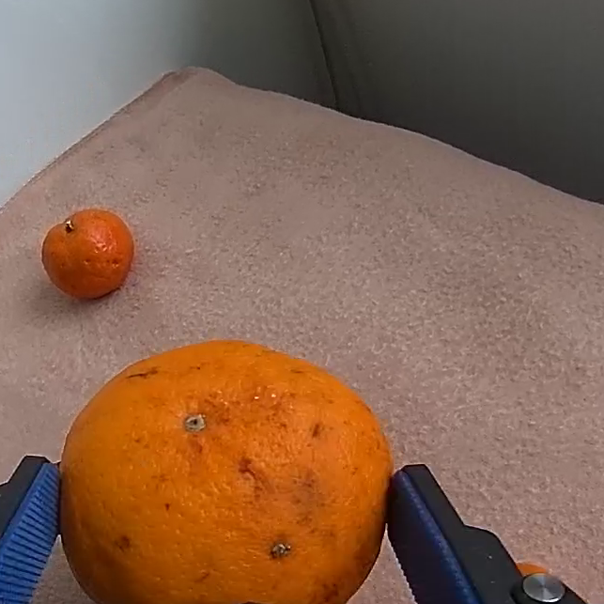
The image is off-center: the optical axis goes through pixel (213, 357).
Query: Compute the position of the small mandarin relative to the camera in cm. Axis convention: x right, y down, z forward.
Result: (-5.5, -2.8, 23.7)
